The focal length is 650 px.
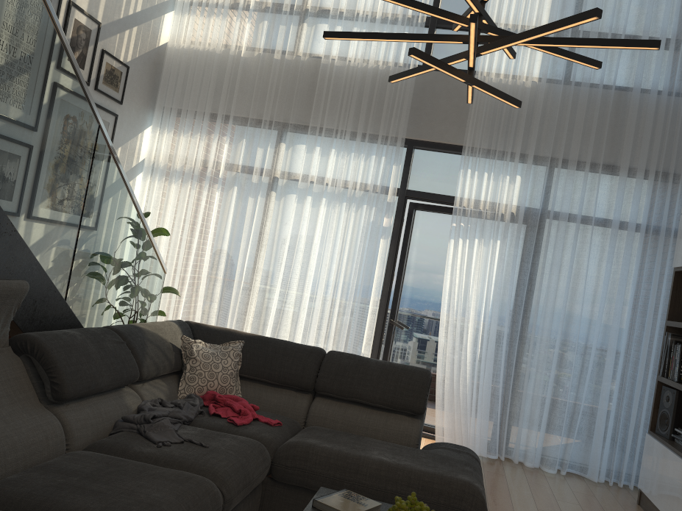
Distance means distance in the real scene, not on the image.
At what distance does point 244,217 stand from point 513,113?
2.45 metres

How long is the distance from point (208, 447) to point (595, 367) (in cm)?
355

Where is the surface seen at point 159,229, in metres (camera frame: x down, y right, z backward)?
(-0.23, -1.55, -5.53)

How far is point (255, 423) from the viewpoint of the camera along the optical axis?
333 cm

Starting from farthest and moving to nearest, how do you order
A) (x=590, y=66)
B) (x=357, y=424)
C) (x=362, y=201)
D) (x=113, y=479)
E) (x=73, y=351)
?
(x=362, y=201) → (x=357, y=424) → (x=73, y=351) → (x=590, y=66) → (x=113, y=479)

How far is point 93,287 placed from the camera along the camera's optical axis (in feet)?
11.3

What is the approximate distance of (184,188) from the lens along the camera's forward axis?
5.77 meters

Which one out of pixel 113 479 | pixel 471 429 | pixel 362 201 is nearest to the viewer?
pixel 113 479

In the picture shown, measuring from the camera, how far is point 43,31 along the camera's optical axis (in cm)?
272

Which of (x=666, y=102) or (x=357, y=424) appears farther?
(x=666, y=102)

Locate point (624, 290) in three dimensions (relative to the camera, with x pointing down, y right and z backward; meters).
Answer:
(0.27, 2.19, -5.08)

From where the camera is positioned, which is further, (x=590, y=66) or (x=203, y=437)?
(x=203, y=437)

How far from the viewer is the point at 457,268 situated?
536 cm

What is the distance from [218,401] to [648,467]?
301 cm

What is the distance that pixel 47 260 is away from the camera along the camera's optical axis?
301 centimetres

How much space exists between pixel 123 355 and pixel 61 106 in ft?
3.90

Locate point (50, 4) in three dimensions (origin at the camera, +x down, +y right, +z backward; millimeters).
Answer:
(-1065, -1230, -2723)

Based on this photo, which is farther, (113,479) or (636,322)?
(636,322)

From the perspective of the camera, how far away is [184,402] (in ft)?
11.1

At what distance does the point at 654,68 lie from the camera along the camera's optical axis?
16.8ft

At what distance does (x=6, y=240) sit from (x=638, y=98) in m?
4.63

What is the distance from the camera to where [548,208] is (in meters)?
5.22

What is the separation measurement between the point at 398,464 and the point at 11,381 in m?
1.69
